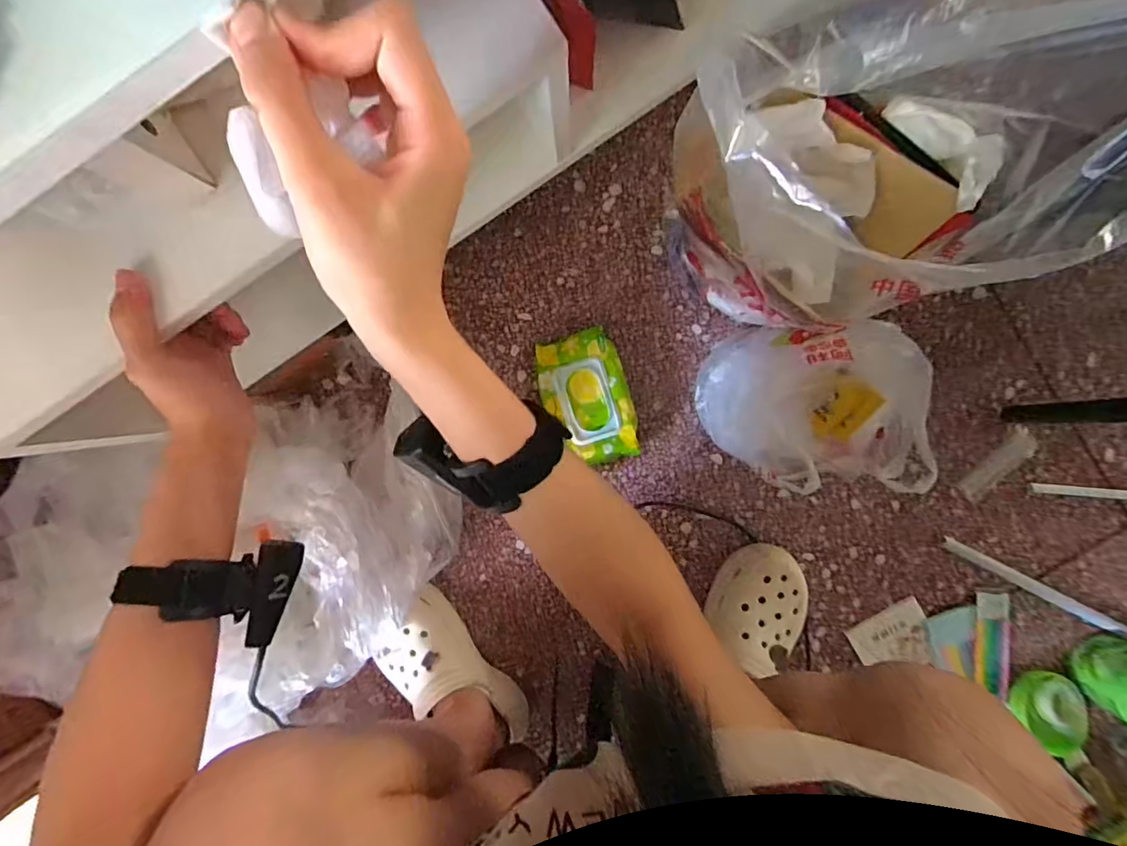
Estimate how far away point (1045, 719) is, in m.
0.693
